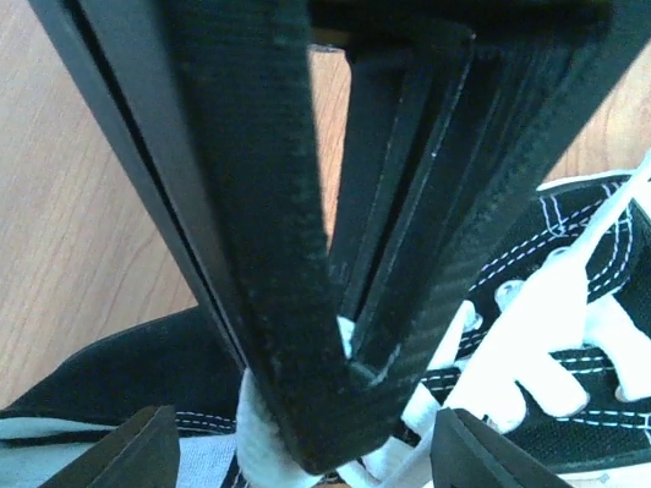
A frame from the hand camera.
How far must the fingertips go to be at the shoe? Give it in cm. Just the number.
6.8
